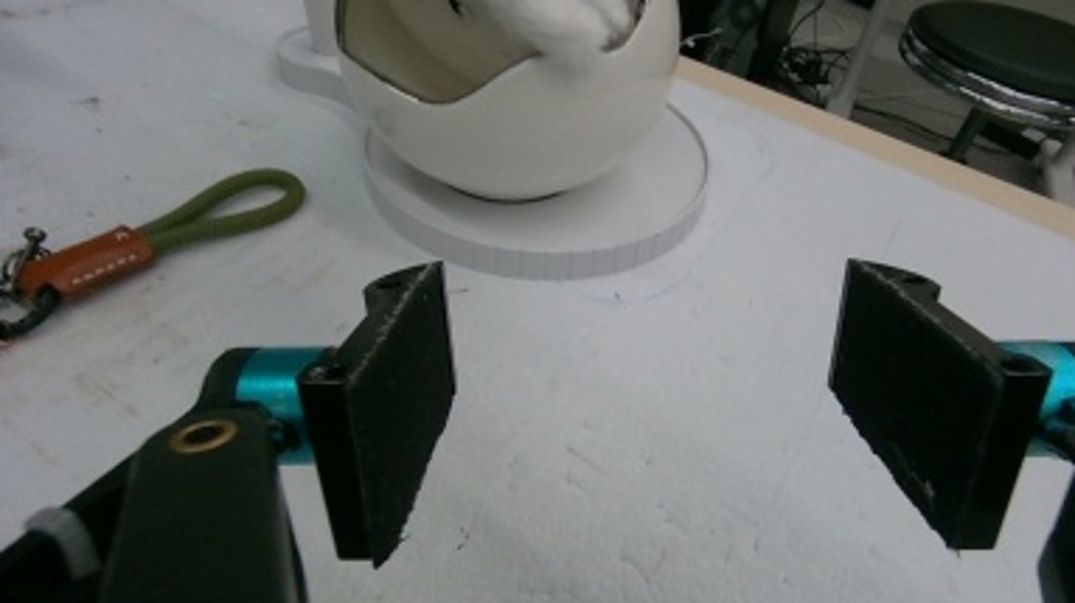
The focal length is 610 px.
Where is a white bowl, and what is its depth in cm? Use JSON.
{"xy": [515, 124], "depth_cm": 20.7}
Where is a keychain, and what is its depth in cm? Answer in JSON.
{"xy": [46, 279], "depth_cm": 20.6}
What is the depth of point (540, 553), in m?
0.18
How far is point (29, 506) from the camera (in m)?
0.17
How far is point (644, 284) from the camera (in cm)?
25.8
